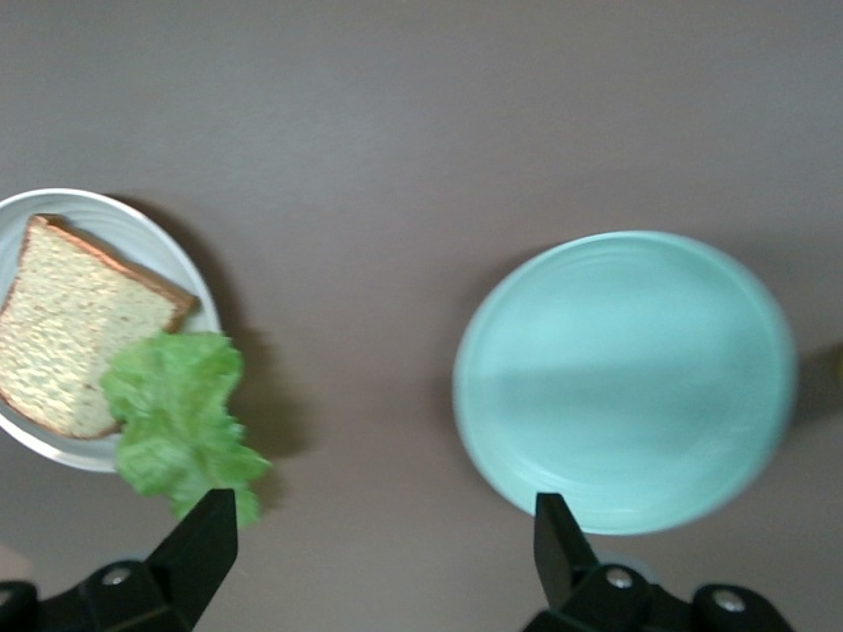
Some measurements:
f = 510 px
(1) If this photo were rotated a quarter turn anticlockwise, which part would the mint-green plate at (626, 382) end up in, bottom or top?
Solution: Top
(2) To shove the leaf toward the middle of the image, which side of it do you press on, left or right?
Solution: Left
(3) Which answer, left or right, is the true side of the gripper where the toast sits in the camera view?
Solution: Left
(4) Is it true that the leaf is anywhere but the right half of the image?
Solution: Yes
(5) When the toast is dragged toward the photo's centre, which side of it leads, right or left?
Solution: Right
